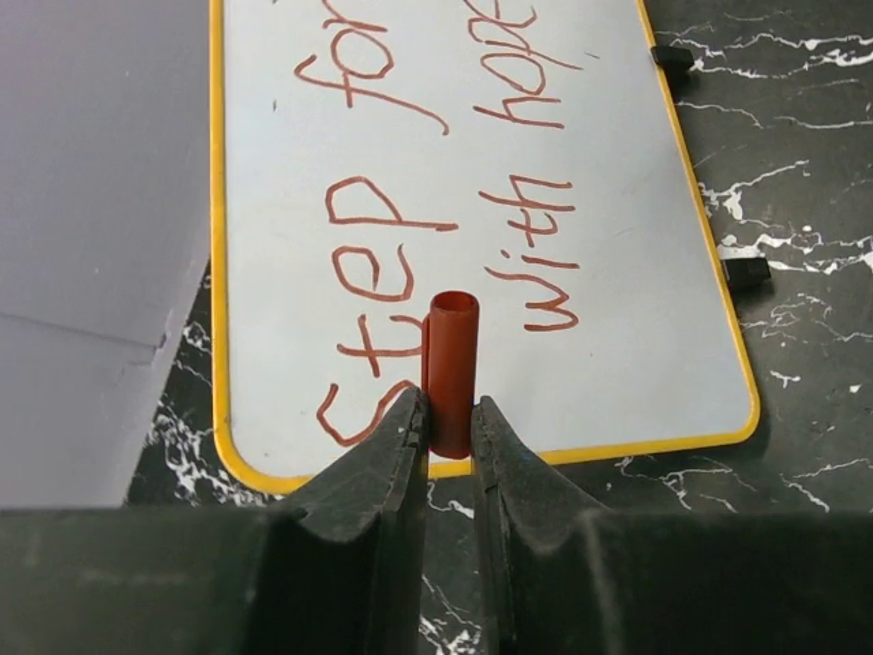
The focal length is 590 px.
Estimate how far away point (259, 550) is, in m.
0.035
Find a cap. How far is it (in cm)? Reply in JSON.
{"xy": [450, 355], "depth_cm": 12.9}
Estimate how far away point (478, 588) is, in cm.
41.1
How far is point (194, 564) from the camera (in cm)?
3.1
